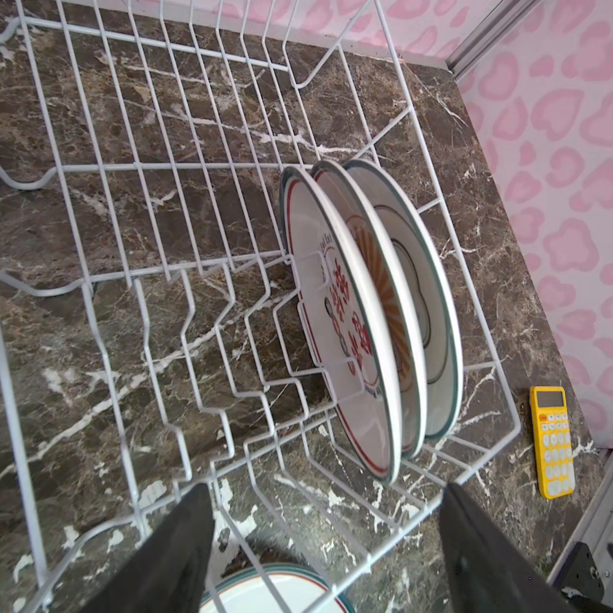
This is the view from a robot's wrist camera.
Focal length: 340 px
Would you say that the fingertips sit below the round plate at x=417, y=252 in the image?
yes
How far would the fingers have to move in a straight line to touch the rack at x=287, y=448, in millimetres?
about 220 millimetres
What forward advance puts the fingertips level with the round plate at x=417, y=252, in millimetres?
about 108 millimetres
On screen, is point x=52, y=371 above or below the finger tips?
above
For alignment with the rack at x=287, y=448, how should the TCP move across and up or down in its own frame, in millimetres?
29 millimetres to the left / 152 millimetres down
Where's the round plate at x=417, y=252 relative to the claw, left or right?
right
